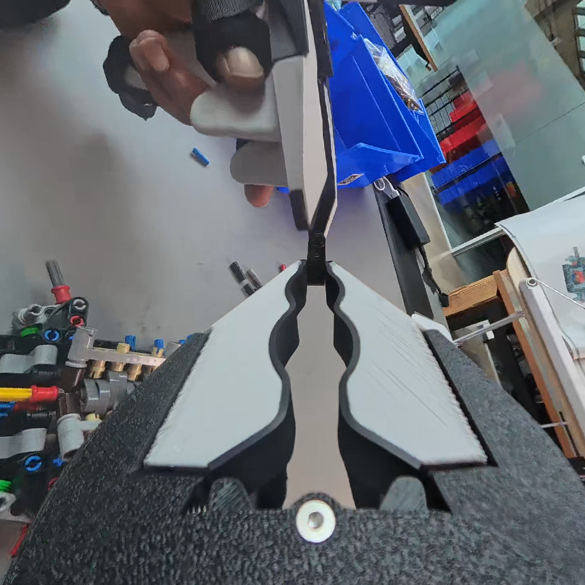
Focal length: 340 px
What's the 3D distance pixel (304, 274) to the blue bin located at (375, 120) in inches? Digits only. 20.3
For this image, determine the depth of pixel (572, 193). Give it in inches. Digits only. 128.0
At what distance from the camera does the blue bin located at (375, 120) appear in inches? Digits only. 21.6
